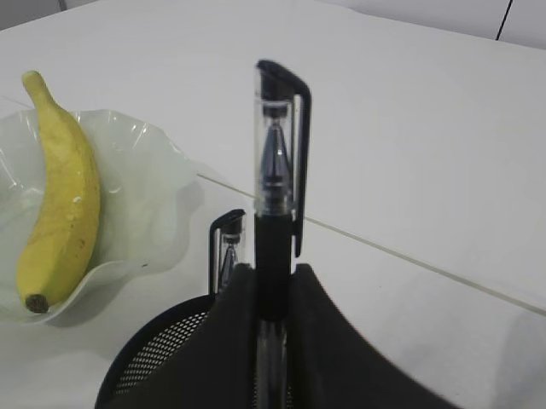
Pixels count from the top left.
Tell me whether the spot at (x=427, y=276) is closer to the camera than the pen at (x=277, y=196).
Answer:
no
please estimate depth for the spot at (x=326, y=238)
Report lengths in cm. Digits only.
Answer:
33.4
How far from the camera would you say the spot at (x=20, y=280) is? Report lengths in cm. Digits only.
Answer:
24.1
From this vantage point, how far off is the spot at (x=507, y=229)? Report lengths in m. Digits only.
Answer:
0.348
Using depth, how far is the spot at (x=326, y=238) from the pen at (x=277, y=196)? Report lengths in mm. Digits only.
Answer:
236
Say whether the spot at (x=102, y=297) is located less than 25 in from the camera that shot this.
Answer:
yes
